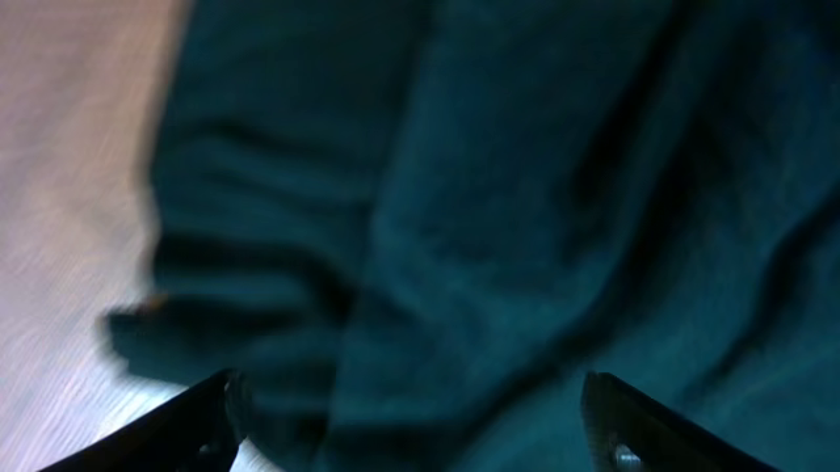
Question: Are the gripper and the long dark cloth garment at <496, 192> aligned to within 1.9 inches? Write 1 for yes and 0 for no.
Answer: 1

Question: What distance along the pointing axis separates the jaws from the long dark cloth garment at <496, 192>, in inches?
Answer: 2.9 inches.

